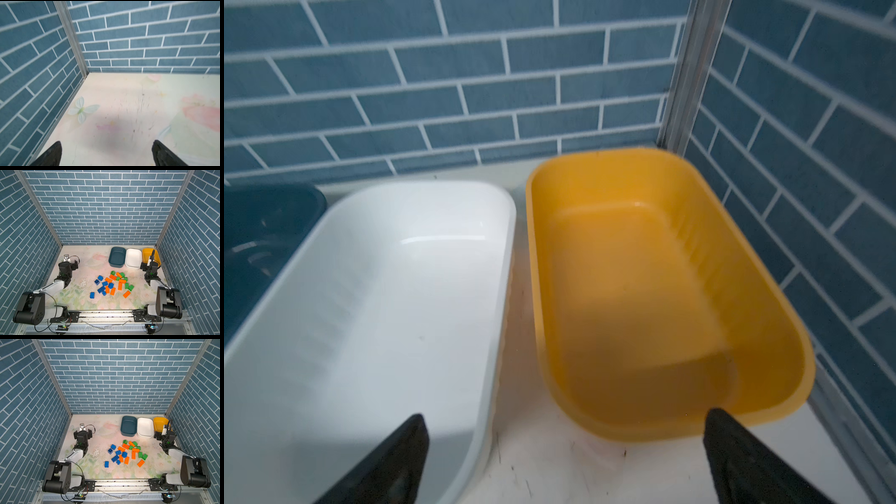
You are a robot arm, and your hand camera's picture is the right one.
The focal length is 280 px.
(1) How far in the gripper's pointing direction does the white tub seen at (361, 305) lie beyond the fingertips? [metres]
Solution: About 0.16 metres.
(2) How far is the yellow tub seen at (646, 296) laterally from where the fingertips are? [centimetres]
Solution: Right: 8 centimetres.
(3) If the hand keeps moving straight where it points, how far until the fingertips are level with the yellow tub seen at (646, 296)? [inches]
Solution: About 7 inches.
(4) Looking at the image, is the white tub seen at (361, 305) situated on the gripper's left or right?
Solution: Left.
